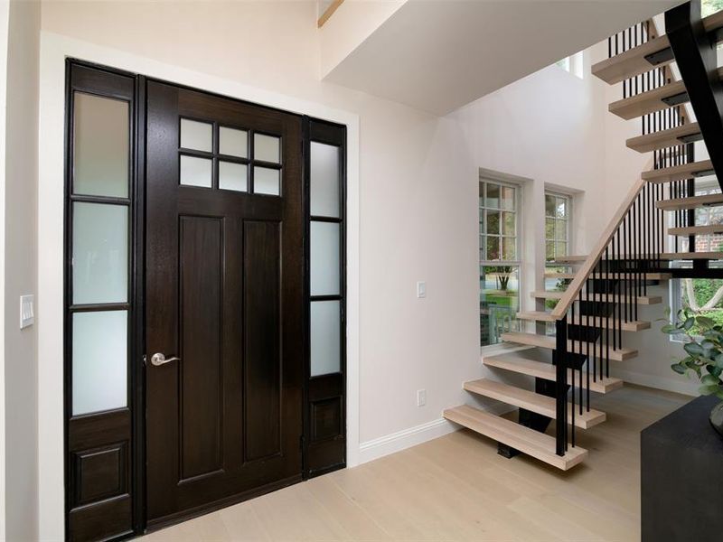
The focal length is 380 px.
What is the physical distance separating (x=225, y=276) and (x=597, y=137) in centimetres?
487

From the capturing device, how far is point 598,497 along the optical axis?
2.25 metres

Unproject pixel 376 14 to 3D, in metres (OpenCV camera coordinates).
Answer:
(0.08, -1.37, 2.01)

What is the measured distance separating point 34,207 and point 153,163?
0.54 meters

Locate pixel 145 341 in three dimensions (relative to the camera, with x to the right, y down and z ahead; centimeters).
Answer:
(-112, 37, 200)

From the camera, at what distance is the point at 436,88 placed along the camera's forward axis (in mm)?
2650

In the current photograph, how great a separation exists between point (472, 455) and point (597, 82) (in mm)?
4778

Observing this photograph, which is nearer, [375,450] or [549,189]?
[375,450]

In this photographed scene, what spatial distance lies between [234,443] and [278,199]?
1493 millimetres

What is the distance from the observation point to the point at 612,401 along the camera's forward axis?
3.99 meters

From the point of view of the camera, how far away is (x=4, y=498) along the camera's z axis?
4.08 feet

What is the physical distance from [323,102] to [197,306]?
5.11ft

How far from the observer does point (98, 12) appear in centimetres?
188

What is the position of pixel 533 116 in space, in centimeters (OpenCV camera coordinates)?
(182, -162, 393)

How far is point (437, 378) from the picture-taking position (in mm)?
3135

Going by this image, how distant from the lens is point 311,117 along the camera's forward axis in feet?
8.23

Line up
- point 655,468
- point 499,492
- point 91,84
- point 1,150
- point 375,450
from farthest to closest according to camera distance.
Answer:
point 375,450 → point 499,492 → point 91,84 → point 655,468 → point 1,150

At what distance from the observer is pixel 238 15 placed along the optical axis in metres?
2.26

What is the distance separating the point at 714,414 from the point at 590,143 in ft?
12.9

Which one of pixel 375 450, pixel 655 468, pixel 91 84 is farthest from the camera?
pixel 375 450

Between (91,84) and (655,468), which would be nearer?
(655,468)

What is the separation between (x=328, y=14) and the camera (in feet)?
8.01

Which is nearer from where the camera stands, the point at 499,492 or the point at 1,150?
the point at 1,150
